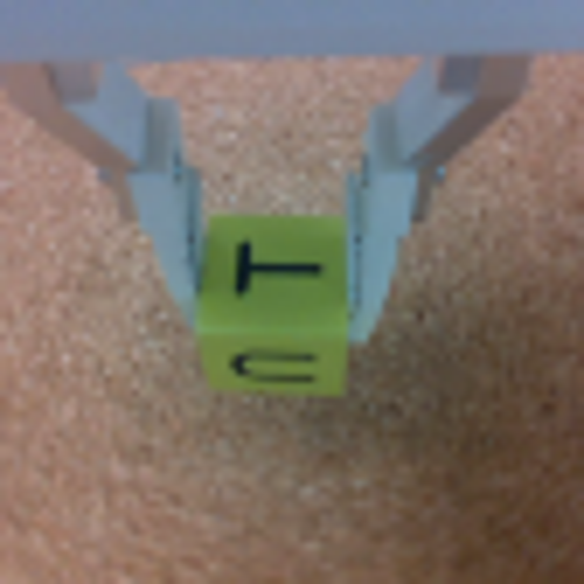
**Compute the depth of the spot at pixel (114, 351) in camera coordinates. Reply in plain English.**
The estimated depth of the spot at pixel (114, 351) from the camera is 0.259 metres.

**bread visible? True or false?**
false

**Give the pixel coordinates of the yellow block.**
(274, 309)

